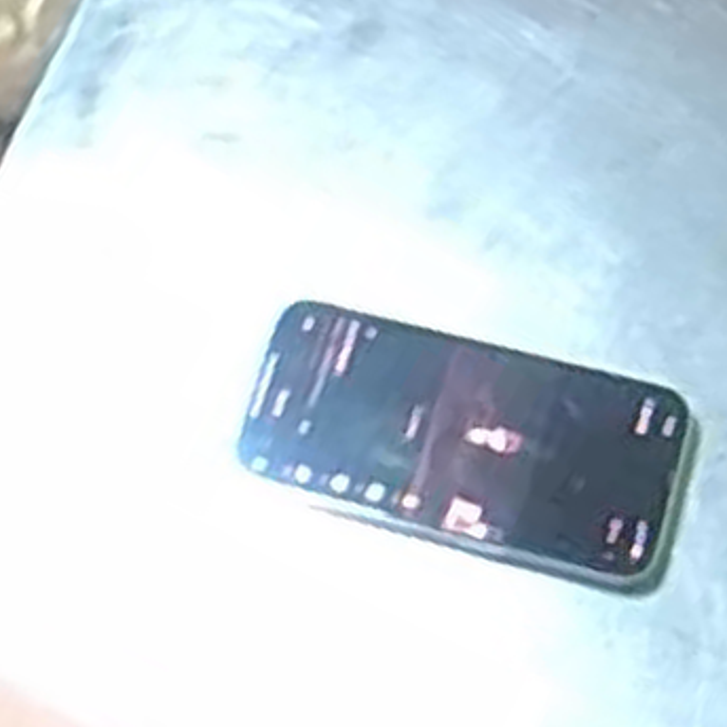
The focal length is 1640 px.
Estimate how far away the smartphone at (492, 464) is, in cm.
54.2
